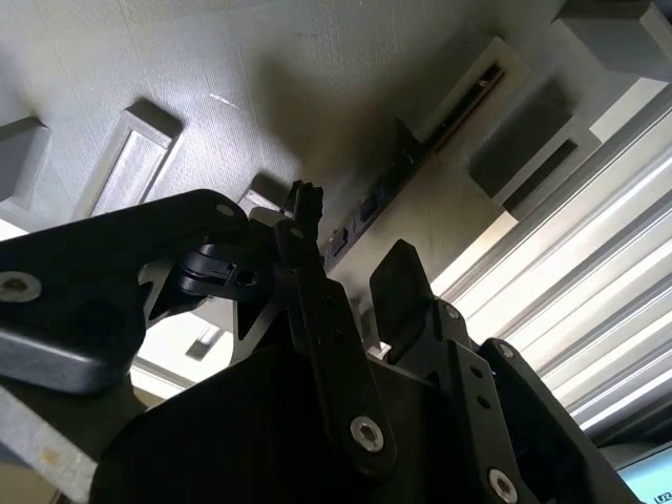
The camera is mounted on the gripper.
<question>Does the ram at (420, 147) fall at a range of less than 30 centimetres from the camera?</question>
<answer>Yes.</answer>
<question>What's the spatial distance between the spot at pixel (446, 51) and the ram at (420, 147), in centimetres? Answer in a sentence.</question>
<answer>In the real scene, the spot at pixel (446, 51) and the ram at (420, 147) are separated by 3.3 centimetres, point to point.</answer>
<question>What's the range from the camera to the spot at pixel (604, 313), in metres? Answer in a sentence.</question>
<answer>The distance from the camera to the spot at pixel (604, 313) is 0.207 metres.</answer>
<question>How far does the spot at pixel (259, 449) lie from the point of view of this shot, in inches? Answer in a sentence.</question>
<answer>From the lens, the spot at pixel (259, 449) is about 2.5 inches away.</answer>
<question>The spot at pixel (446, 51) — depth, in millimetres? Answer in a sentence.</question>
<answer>The range from the camera to the spot at pixel (446, 51) is 135 millimetres.</answer>
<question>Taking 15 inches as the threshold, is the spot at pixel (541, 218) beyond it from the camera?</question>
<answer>No.</answer>
